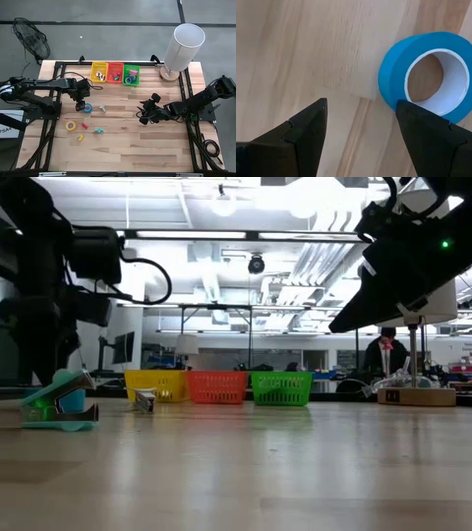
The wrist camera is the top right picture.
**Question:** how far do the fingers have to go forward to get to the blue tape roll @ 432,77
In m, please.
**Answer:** Something like 0.030 metres.

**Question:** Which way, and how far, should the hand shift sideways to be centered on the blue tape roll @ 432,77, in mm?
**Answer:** Best guess: 53 millimetres right.

